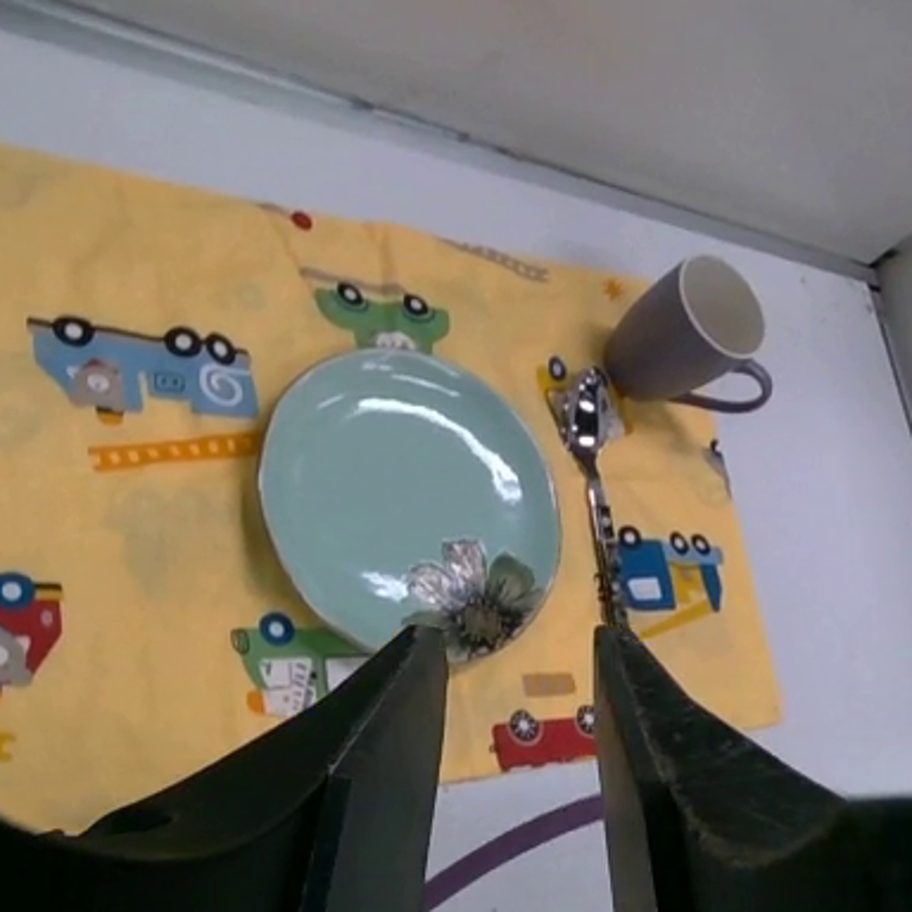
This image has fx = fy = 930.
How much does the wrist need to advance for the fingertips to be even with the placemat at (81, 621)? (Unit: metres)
0.167 metres.
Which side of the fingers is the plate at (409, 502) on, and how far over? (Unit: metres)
Left by 0.078 metres.
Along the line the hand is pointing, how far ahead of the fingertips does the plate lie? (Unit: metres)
0.289 metres.
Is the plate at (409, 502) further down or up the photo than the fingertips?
Up.
